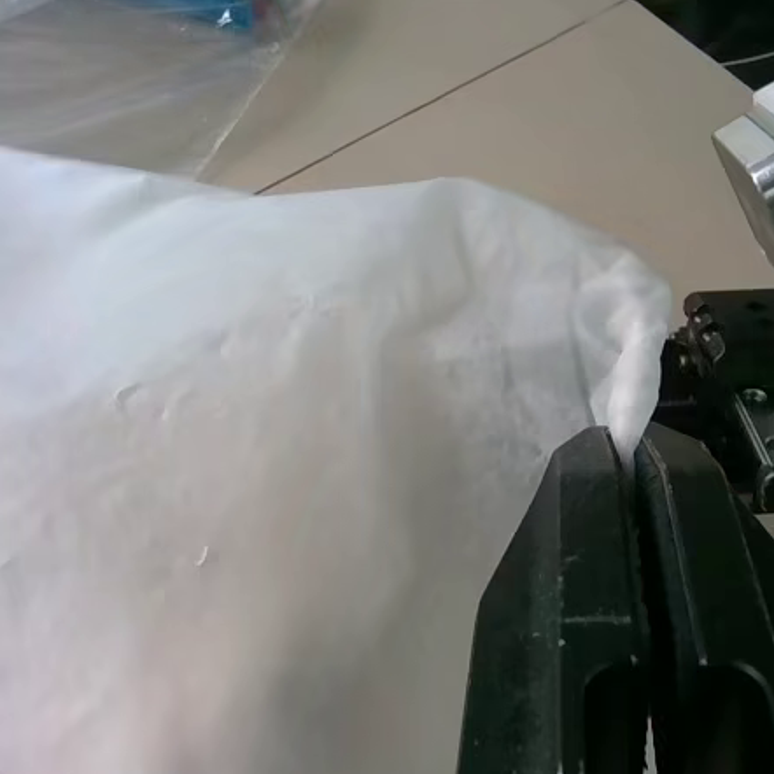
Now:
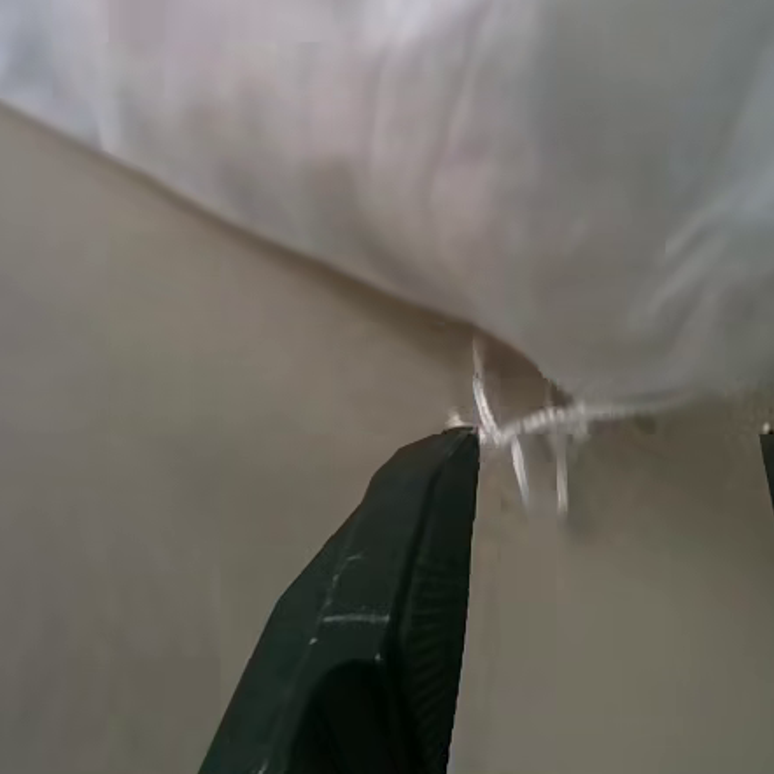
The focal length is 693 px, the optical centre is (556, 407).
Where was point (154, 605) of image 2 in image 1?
out of view
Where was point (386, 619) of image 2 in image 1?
on the gripper
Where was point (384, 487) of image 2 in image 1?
on the gripper
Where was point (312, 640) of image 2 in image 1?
on the gripper
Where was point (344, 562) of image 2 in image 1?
on the gripper
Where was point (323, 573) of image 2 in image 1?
on the gripper
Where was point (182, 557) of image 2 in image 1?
out of view
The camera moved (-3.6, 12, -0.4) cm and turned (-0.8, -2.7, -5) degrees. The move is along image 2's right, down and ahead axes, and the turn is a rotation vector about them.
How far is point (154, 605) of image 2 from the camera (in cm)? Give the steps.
Match in image 1: out of view, so can't triangulate
Depth ≈ 11.3 cm
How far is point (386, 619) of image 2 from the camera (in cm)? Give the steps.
Match in image 1: it moves with the camera, so can't triangulate
Depth ≈ 6.1 cm
